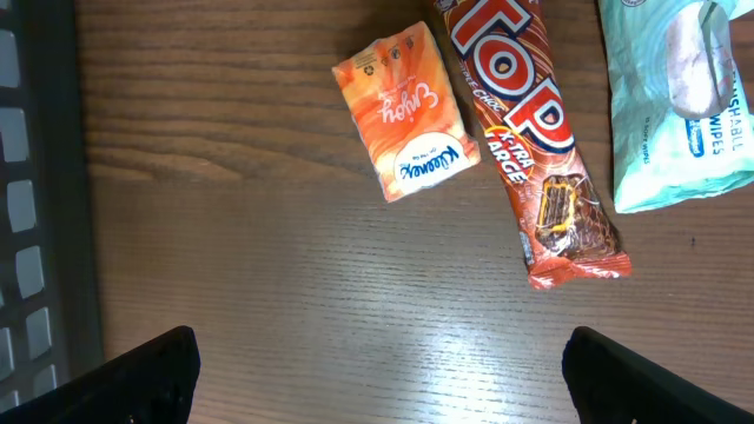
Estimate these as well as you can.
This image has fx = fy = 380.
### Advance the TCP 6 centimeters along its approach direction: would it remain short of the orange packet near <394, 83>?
Yes.

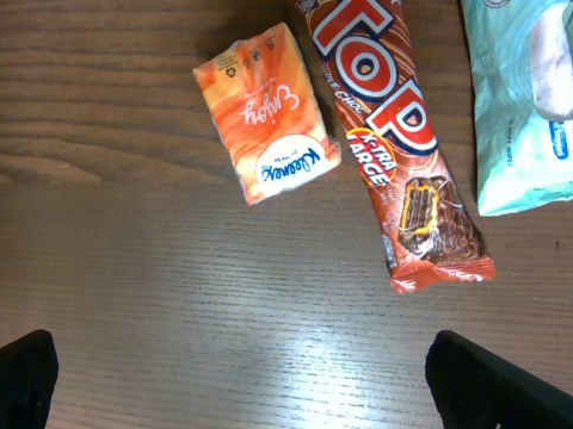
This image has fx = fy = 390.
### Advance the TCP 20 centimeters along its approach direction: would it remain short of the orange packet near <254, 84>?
No.

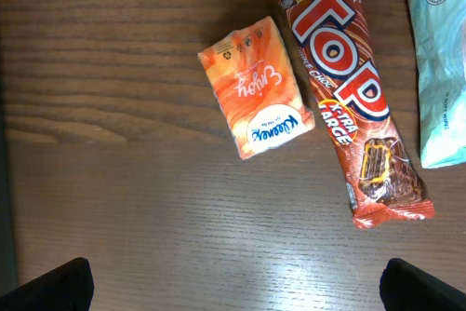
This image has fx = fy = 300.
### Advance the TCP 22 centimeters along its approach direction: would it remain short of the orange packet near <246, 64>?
No.

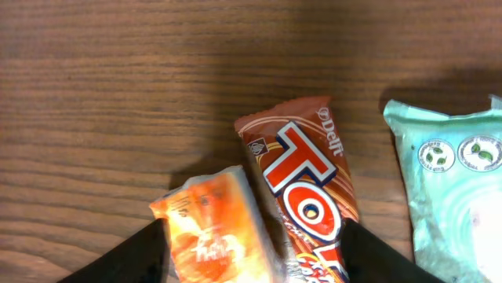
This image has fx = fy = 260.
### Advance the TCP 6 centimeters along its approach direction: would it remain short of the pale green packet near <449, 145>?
No.

